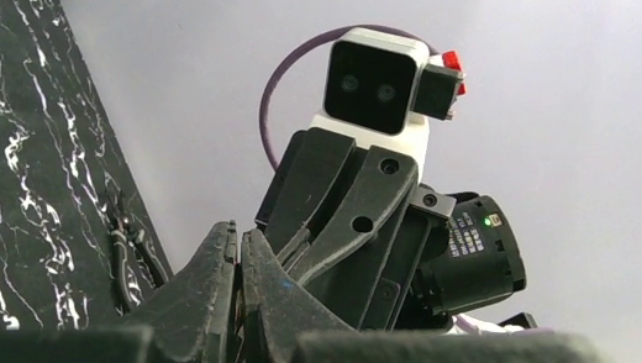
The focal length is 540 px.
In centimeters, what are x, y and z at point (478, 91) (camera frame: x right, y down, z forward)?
(20.4, -11.8, 73.7)

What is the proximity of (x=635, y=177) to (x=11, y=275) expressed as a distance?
0.73 metres

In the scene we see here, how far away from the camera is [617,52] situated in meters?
0.71

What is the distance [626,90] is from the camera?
0.71 metres

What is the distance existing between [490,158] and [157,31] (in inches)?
20.19

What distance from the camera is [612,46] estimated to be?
0.71m

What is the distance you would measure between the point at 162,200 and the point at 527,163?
1.706 ft

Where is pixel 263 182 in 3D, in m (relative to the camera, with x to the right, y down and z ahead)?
(-0.086, 0.001, 0.783)

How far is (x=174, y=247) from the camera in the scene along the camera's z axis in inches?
31.86

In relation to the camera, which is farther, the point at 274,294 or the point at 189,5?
the point at 189,5

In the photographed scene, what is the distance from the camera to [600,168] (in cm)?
73.0

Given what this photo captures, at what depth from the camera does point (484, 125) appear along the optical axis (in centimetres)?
74.0

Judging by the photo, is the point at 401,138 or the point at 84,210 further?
the point at 84,210

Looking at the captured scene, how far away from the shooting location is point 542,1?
2.347 feet

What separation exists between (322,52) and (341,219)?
58.6 centimetres

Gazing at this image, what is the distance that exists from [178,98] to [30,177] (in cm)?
29.3

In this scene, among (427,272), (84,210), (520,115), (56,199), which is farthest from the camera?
(520,115)

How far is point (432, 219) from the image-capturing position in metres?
0.24

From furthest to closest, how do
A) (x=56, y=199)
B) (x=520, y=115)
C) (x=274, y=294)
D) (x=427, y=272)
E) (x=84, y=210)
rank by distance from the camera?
(x=520, y=115) → (x=84, y=210) → (x=56, y=199) → (x=427, y=272) → (x=274, y=294)

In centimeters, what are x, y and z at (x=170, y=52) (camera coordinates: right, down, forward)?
(-22.8, -19.6, 78.6)

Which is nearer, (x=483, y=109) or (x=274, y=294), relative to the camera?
(x=274, y=294)

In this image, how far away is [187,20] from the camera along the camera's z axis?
77.9cm

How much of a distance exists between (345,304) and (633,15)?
0.66 metres
